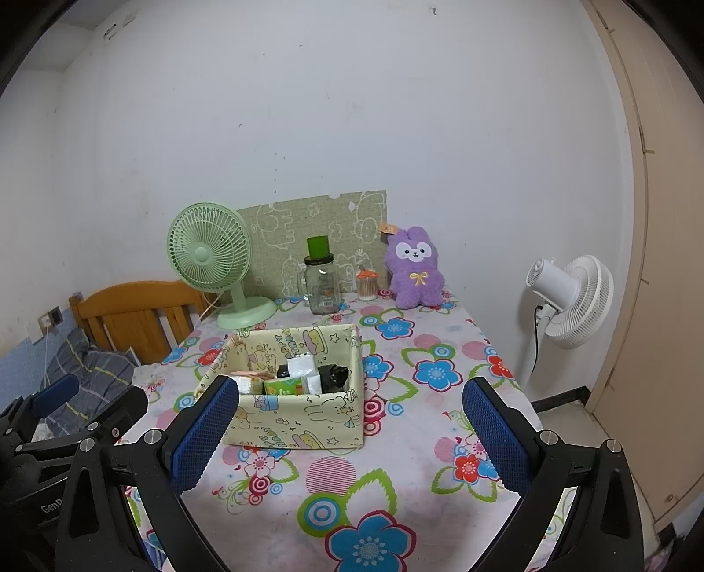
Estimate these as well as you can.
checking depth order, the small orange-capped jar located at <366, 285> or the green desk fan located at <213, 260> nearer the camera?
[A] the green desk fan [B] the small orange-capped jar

[A] the green desk fan

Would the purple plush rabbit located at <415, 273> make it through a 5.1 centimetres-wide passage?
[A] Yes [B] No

[B] No

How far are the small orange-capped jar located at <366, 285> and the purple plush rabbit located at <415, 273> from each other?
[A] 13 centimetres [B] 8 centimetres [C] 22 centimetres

[A] 13 centimetres

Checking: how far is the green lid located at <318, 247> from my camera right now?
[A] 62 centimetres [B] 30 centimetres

[A] 62 centimetres

